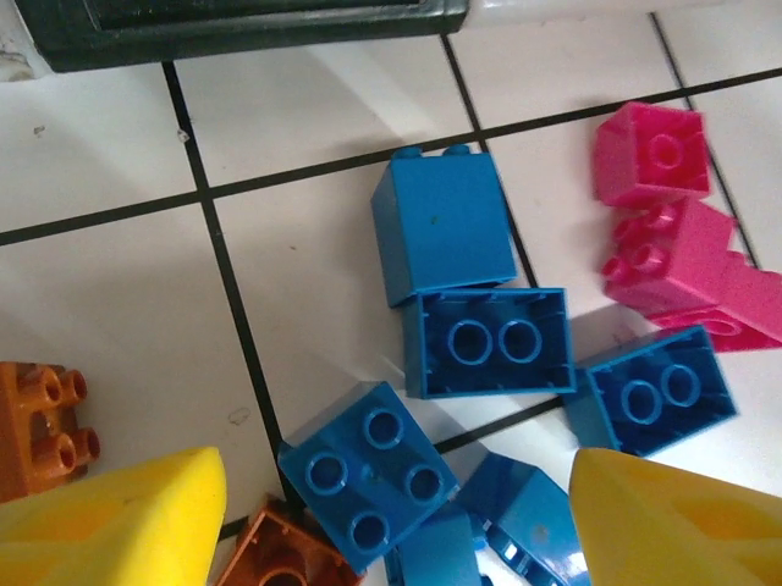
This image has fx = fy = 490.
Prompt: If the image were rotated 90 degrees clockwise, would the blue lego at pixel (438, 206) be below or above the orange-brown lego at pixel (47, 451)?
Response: Below.

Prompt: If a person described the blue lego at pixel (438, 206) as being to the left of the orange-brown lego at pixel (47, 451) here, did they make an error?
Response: Yes.

